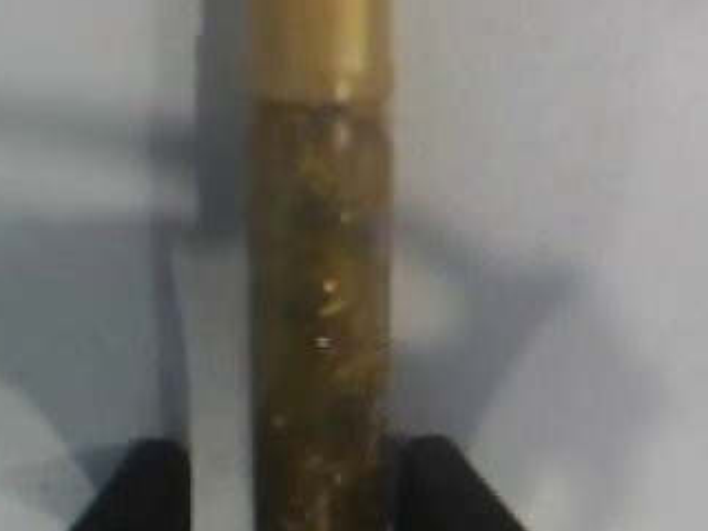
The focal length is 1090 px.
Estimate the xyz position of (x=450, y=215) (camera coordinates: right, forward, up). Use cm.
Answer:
(1.0, 11.4, 0.5)

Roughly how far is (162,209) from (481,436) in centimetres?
4.4

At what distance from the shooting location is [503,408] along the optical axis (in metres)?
0.123

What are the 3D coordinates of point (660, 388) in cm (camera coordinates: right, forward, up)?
(3.4, 12.5, -1.4)

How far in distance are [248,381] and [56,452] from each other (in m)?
0.022

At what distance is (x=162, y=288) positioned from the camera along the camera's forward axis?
0.366ft

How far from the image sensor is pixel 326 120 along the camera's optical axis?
0.096m

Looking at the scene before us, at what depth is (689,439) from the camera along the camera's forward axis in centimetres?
12.8

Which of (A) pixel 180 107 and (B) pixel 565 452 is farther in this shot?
(B) pixel 565 452

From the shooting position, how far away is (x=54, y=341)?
4.41 inches

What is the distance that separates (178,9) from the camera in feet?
0.336

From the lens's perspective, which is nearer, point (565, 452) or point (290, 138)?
point (290, 138)

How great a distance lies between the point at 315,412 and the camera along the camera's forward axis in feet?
0.339

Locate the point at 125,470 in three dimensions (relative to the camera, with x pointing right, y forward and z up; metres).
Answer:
(-0.023, 0.107, -0.020)

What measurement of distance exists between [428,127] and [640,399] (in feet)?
0.132

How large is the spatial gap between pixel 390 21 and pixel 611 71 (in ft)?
0.077

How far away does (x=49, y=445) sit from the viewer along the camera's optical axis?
116mm

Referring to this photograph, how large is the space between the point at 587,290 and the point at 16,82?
6.3cm

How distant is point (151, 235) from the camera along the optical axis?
109 millimetres

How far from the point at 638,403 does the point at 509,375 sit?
1.5 cm
